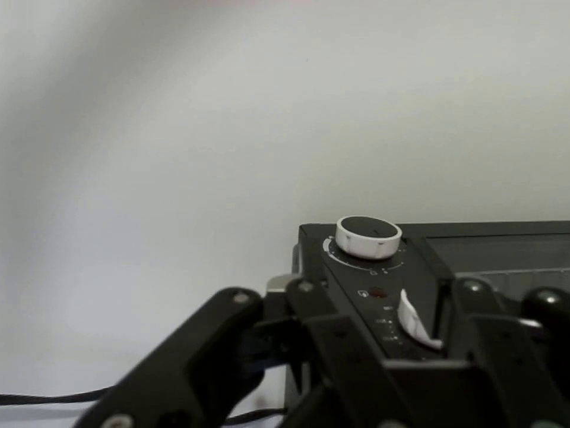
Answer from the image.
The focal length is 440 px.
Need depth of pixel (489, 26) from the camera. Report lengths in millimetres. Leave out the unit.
337

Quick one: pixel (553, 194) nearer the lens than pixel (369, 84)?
No.

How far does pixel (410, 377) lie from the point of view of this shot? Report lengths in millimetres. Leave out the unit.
91

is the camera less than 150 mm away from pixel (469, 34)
No.

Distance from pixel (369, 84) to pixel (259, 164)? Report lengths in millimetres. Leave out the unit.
102

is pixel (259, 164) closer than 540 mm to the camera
Yes.

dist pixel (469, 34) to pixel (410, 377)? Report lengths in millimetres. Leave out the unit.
320

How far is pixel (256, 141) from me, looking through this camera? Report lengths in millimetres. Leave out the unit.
315

